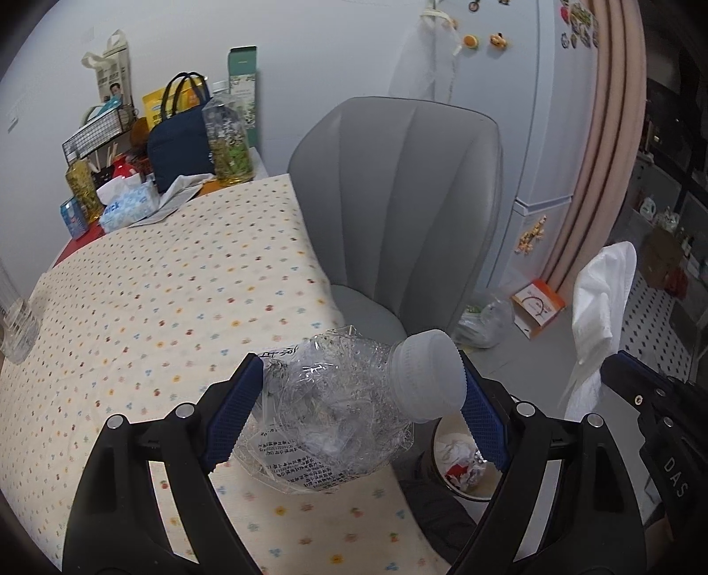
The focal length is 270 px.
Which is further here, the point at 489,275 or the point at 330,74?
the point at 489,275

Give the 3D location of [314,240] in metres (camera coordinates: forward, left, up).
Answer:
(0.647, 0.095, 0.102)

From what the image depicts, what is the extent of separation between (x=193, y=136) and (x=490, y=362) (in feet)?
4.081

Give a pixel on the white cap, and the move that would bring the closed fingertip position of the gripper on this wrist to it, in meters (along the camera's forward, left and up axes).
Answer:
(431, 376), offset (-0.051, -0.025, 0.006)

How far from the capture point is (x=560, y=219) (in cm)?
92.7

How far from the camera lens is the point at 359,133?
523 millimetres

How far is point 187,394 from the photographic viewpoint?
0.619 feet

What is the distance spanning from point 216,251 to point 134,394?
8.57 inches

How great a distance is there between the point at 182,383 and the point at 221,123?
0.476 m

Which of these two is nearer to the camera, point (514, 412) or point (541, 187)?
point (514, 412)

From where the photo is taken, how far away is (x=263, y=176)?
0.550m

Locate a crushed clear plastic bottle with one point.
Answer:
(336, 407)

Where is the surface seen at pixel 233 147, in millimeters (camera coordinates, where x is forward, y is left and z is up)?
(465, 244, 276)

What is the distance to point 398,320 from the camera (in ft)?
2.043

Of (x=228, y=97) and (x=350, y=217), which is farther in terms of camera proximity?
(x=350, y=217)

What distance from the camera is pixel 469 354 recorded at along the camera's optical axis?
1018mm

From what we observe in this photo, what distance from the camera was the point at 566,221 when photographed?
95.2 cm

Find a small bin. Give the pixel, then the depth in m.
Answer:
(460, 460), 0.559 m

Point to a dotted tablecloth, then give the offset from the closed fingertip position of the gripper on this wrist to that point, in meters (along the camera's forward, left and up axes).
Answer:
(155, 309), offset (0.129, 0.235, 0.003)

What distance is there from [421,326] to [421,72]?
0.957m

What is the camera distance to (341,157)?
554 millimetres
